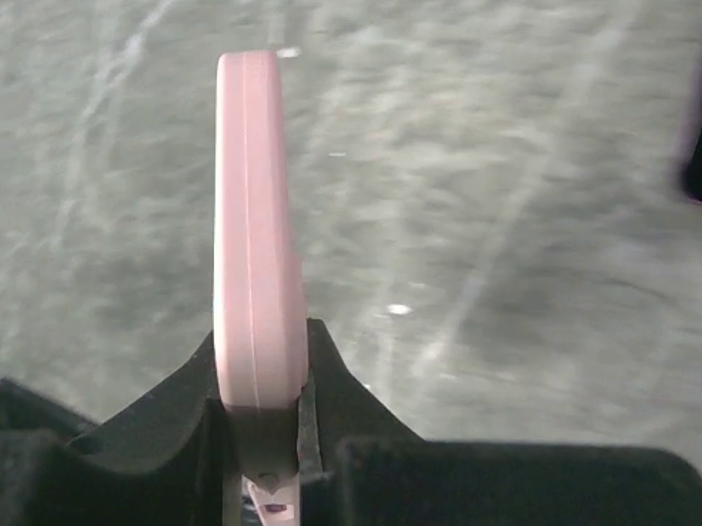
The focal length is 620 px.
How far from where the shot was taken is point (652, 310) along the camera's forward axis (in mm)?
244

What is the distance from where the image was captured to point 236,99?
108mm

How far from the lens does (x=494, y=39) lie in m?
0.263

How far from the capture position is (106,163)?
40.0cm

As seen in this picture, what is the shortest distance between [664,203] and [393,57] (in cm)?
13.0

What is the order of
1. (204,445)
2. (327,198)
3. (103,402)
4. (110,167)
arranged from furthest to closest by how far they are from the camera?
(103,402), (110,167), (327,198), (204,445)

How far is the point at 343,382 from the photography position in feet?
0.332

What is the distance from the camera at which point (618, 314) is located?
0.823 feet

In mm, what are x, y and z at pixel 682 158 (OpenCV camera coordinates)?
(119, -38, 233)

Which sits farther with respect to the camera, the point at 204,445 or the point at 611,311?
the point at 611,311

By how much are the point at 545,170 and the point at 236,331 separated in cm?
20.0

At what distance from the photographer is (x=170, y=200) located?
371 mm

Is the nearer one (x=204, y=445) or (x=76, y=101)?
(x=204, y=445)

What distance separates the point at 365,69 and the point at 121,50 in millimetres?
180

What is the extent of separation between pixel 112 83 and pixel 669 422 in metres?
0.358

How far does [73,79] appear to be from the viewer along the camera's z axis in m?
0.408

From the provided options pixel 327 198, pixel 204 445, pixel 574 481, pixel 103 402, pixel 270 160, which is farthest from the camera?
pixel 103 402

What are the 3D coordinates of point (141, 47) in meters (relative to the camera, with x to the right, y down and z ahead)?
(-0.130, -0.134, 0.371)

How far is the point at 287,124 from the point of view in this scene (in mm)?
321

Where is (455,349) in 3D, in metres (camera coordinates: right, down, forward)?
(0.047, 0.039, 0.287)

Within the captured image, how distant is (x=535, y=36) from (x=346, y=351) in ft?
0.556

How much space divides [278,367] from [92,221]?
36.9cm

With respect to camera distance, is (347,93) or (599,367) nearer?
(599,367)
